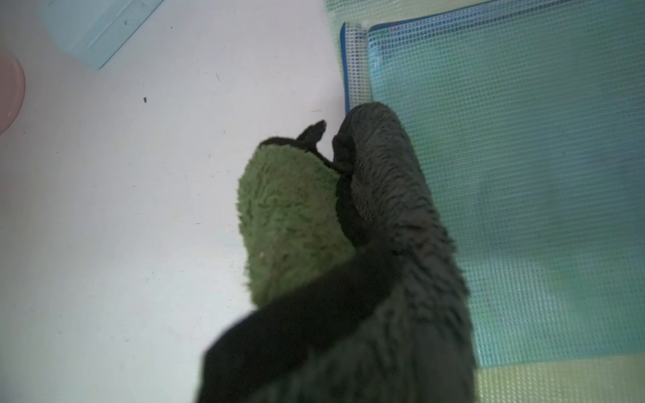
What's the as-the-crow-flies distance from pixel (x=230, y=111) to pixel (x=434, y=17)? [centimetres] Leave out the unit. 17.7
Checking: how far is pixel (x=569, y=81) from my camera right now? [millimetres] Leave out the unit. 161
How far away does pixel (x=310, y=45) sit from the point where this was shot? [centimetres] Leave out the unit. 19.0
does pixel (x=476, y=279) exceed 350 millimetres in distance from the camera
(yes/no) No
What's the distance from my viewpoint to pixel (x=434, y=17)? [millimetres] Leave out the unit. 173
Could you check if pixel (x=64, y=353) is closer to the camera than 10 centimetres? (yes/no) No
